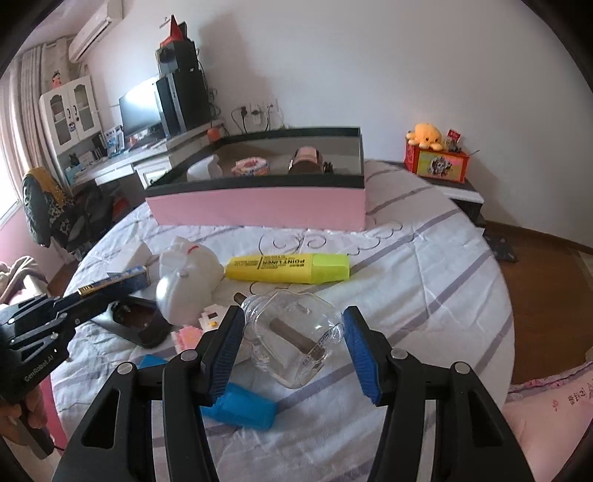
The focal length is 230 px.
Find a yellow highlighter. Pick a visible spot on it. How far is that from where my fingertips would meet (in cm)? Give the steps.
Where the fingertips would meet: pixel (293, 317), depth: about 12.9 cm
Yellow highlighter: pixel (311, 268), depth: about 17.2 cm
Forward = object depth - fingertip depth = 17.2 - 12.9 = 4.3 cm
Right of the fingertips: about 1.4 cm
Down from the fingertips: about -2.6 cm
Straight-line distance = sqrt(forward^2 + right^2 + down^2) = sqrt(4.3^2 + 1.4^2 + (-2.6)^2) = 5.2 cm
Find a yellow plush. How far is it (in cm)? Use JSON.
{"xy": [427, 136], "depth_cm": 84.2}
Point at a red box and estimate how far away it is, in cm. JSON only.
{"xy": [427, 163], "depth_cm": 92.0}
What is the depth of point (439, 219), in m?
0.21
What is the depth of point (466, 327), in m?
0.12
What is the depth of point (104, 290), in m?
0.14
